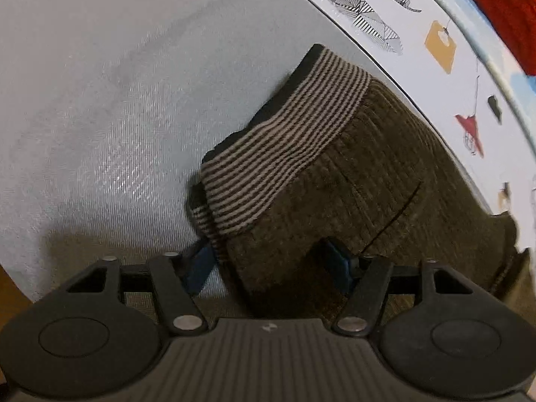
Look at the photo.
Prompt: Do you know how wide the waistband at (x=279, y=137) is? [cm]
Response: I'd estimate 3.7 cm.

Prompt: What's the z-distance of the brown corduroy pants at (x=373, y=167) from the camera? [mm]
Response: The camera is 163 mm from the brown corduroy pants at (x=373, y=167).

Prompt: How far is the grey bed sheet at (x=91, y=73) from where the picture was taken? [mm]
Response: Looks like 152 mm.

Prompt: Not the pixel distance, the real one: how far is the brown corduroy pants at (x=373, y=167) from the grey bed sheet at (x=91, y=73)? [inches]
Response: roughly 7.7 in

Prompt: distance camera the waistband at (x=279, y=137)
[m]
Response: It's about 0.140 m away.

